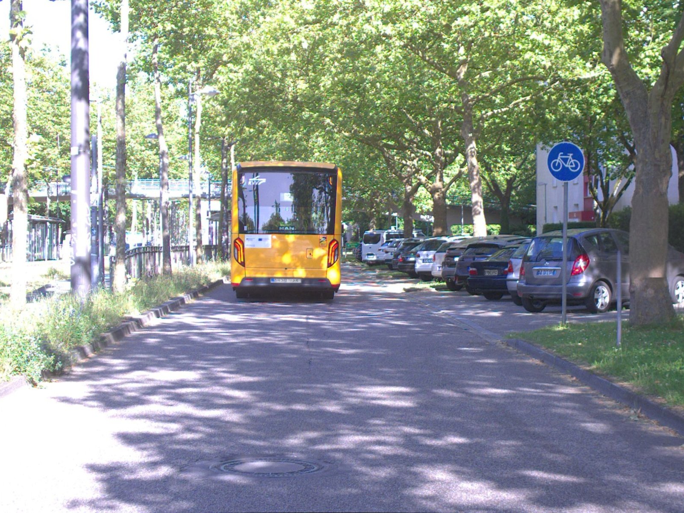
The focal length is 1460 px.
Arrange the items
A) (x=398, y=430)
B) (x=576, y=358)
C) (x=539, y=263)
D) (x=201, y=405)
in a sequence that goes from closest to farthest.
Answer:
(x=398, y=430), (x=201, y=405), (x=576, y=358), (x=539, y=263)

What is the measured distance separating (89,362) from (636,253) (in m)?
6.32

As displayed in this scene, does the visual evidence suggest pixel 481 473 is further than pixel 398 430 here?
No

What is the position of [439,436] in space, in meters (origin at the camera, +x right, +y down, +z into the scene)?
(0.73, 1.35, 11.03)

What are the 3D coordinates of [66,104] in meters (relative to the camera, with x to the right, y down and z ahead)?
(-14.53, -7.96, 77.08)

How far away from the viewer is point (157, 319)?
80.4 feet

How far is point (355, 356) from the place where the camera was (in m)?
17.8

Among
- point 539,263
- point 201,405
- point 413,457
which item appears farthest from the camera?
point 539,263

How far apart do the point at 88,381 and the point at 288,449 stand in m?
4.85

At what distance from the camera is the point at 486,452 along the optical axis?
1013 cm

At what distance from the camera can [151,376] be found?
15.3m

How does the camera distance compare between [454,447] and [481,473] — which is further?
[454,447]

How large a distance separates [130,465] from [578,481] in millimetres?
2877

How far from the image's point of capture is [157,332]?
2153 centimetres

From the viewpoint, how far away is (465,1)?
4091 centimetres

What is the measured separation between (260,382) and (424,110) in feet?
162

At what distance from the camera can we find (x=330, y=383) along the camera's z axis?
14713 millimetres

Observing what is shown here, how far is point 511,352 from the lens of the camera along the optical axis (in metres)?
18.5

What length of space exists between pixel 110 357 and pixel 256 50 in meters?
34.1

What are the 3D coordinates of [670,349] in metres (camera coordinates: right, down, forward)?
(3.50, 0.98, 15.65)

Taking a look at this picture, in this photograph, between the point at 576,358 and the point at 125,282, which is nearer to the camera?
the point at 576,358

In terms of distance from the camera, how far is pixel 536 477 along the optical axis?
360 inches

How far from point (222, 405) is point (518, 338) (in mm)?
8651
